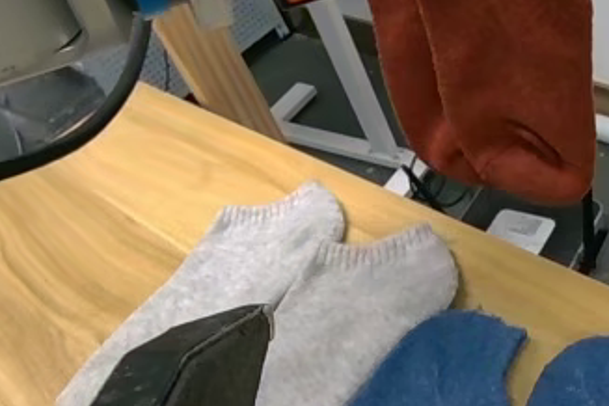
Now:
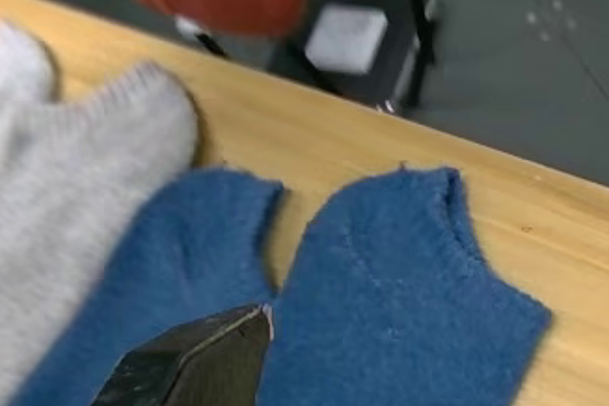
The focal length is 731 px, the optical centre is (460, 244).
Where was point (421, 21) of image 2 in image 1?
[589, 230]
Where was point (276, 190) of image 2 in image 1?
[522, 336]
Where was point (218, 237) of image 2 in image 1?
[471, 365]
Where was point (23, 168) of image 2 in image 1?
[314, 290]
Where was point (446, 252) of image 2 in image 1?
out of view
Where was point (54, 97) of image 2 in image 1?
[343, 241]
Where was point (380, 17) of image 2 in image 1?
[550, 222]
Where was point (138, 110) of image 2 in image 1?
[412, 259]
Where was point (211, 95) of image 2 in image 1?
[468, 256]
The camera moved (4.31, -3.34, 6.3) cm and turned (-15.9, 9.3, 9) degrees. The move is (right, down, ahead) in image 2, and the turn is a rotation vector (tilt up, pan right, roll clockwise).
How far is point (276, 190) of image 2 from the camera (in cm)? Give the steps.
Match in image 1: (522, 336)
Lens distortion: small
With the camera's turn undone = (522, 336) rotated by (15.9, -9.3, -9) degrees = (400, 131)
Shift in x = 400 - 276 = 124 px
Pixels from centre = 400 - 460 = -60 px
Depth = (focal length * move right - pixels from centre * move ahead) / shift = (731 * 4.31 - (-60) * 6.3) / 124 = (3150.61 - (-378)) / 124 = 3528.61 / 124 = 28.5 cm
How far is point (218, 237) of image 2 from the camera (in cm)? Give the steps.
Match in image 1: (471, 365)
Lens distortion: small
With the camera's turn undone = (471, 365) rotated by (15.9, -9.3, -9) degrees = (355, 167)
Shift in x = 355 - 218 = 137 px
Pixels from centre = 355 - 460 = -105 px
Depth = (focal length * move right - pixels from centre * move ahead) / shift = (731 * 4.31 - (-105) * 6.3) / 137 = (3150.61 - (-661.5)) / 137 = 3812.11 / 137 = 27.8 cm
